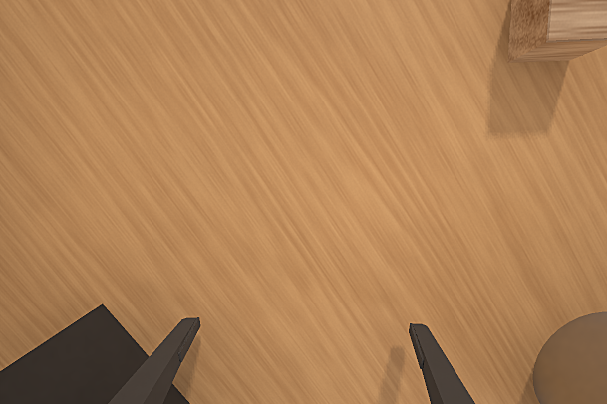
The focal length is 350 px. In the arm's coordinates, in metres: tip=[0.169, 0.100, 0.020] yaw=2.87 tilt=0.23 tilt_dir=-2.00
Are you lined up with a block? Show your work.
Block: at (562, 28)
Spot straight below the gripper: (304, 312)
Offset right in the picture ≈ 0.080 m
Offset up in the picture ≈ 0.106 m
Picture right, in the arm's axes = (cos(yaw), sin(yaw)) = (cos(2.87), sin(2.87)) = (-0.963, 0.268)
Picture up, in the arm's axes = (-sin(yaw), cos(yaw)) = (-0.268, -0.963)
Move = offset right * picture right + offset up * picture up = 0.080 * (-0.963, 0.268) + 0.106 * (-0.268, -0.963) = (-0.105, -0.081) m
New position = tip + move = (0.169, 0.100) + (-0.105, -0.081) = (0.064, 0.019) m
Distance to move = sqrt((-0.105)^2 + (-0.081)^2) = 0.133 m
Lined up (within 0.02 m)? 0.133 >= 0.02, so no
